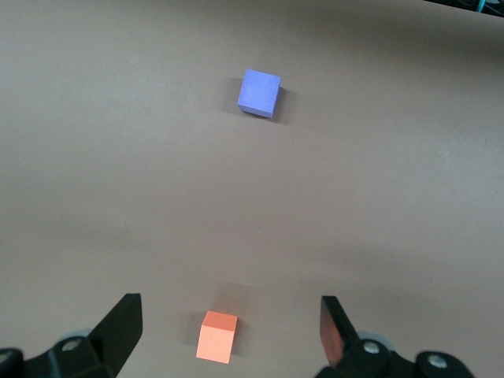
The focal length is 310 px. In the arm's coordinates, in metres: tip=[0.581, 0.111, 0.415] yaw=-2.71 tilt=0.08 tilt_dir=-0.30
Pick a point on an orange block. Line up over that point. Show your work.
Orange block: pixel (217, 331)
Where the gripper would land: (258, 207)
Offset right in the image ≈ -0.075 m
Offset up in the image ≈ -0.218 m
Image right, in the arm's axes = (cos(yaw), sin(yaw)) = (cos(-2.71), sin(-2.71)) = (-0.908, -0.418)
Image up, in the arm's axes = (-sin(yaw), cos(yaw)) = (0.418, -0.908)
Move = offset right · image right + offset up · image up = -0.075 · (-0.908, -0.418) + (-0.218) · (0.418, -0.908) = (-0.023, 0.229) m
New position = tip + move = (0.581, 0.111) + (-0.023, 0.229) = (0.558, 0.340) m
Length of the move = √((-0.023)² + 0.229²) = 0.230 m
Lined up to begin with (within 0.02 m)? 0.230 ≥ 0.02, so no
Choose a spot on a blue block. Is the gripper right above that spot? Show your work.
Blue block: pixel (260, 90)
Where the gripper would land: (258, 207)
Offset right in the image ≈ 0.006 m
Offset up in the image ≈ 0.200 m
Image right, in the arm's axes = (cos(yaw), sin(yaw)) = (cos(-2.71), sin(-2.71)) = (-0.908, -0.418)
Image up, in the arm's axes = (-sin(yaw), cos(yaw)) = (0.418, -0.908)
Move = offset right · image right + offset up · image up = 0.006 · (-0.908, -0.418) + 0.200 · (0.418, -0.908) = (0.078, -0.184) m
New position = tip + move = (0.581, 0.111) + (0.078, -0.184) = (0.659, -0.073) m
Length of the move = √(0.078² + (-0.184)²) = 0.200 m
Lined up (within 0.02 m)? 0.200 ≥ 0.02, so no
